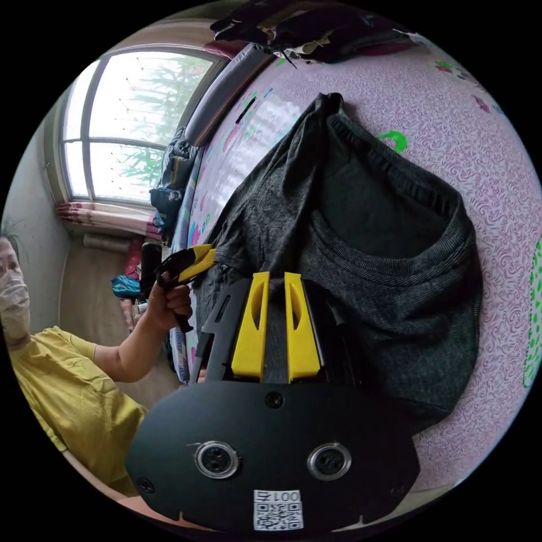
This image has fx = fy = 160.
For the log: distance between pixel (175, 233) and pixel (231, 349) in mm? No need to be exact. Just the number.
=> 1164
Depth reading at pixel (175, 233) in mm? No need to be exact. Just the number.
=> 968
How far would I have to move to get from pixel (224, 147) to pixel (168, 227) in a straight line in mm? No need to be exact. Just the number.
=> 925
Pixel (181, 191) to pixel (135, 230), how far in mm? No need to be exact. Just the number.
=> 1325
Please tell me the depth of pixel (181, 191) as seen from the camera. [mm] No need to be exact. Just the number.
=> 997
What is the distance between the camera and pixel (231, 349) in mm? No need to be exact. Just the number.
=> 67
For this image, determine the depth of pixel (135, 230). [mm] No need to be exact. Just the number.
=> 1634
Between pixel (168, 227) and pixel (132, 228), which is at greater depth?
=> pixel (132, 228)
